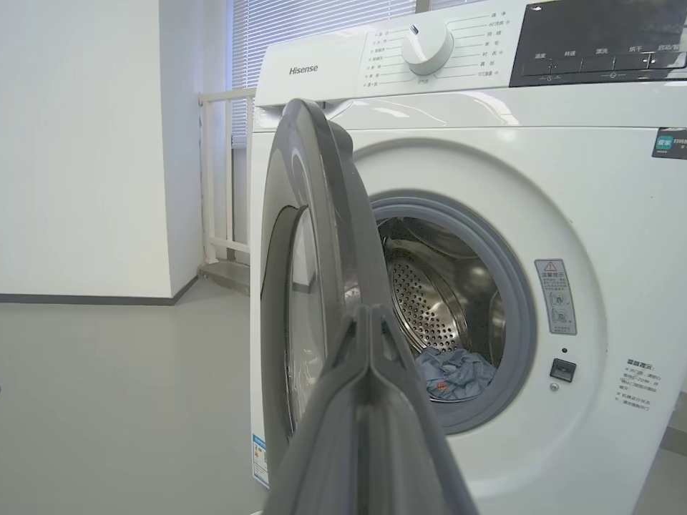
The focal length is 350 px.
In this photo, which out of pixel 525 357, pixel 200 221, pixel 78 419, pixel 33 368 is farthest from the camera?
pixel 200 221

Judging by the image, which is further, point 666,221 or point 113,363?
point 113,363

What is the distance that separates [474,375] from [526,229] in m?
0.286

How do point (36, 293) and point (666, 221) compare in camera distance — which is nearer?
point (666, 221)

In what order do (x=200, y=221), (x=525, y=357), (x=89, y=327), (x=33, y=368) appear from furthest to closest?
(x=200, y=221), (x=89, y=327), (x=33, y=368), (x=525, y=357)

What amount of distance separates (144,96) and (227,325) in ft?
3.063

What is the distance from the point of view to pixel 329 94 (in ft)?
1.513

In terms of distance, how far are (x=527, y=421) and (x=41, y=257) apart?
1.829 meters

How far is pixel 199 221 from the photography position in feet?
5.629

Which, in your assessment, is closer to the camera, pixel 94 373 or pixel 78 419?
pixel 78 419

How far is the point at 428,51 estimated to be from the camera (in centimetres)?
36.8

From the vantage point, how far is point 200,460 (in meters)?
0.774

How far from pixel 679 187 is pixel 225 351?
1.239 m

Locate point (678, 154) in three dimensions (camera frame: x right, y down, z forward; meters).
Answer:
(0.271, -0.084, 0.266)

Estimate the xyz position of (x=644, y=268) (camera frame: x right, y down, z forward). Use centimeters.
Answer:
(25.8, 1.0, 28.7)

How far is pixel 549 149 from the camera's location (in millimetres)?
321

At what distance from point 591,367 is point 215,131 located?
5.500ft

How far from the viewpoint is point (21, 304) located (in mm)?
1493

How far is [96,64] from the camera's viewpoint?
1.312m

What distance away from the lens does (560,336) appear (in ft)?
1.135

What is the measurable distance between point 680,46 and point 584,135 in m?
0.093

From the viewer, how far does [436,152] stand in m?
0.389

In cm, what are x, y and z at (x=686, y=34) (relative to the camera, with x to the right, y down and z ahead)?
(27.4, -17.8, 25.6)
